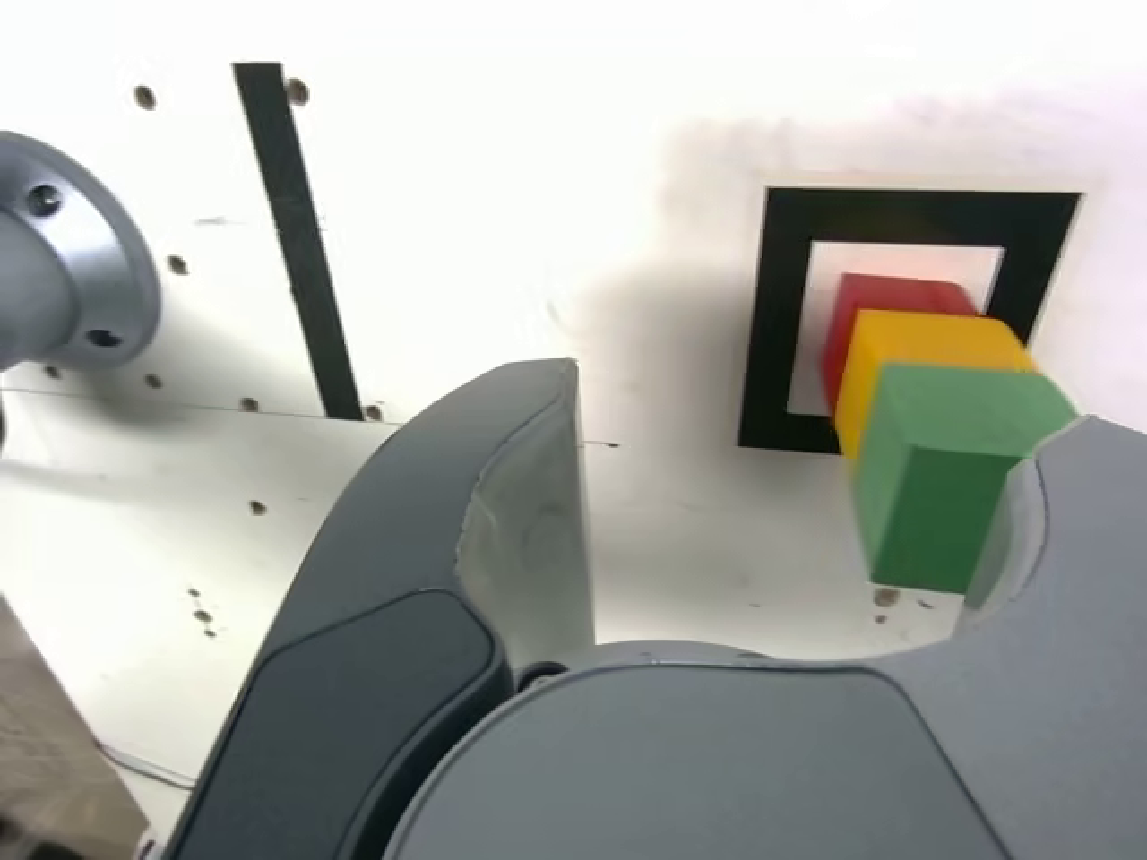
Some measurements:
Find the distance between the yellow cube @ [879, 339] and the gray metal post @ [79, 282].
310 mm.
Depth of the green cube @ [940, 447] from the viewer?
150 mm.
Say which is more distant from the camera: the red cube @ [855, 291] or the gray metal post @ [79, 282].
The gray metal post.
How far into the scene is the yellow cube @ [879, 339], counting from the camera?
196 mm.
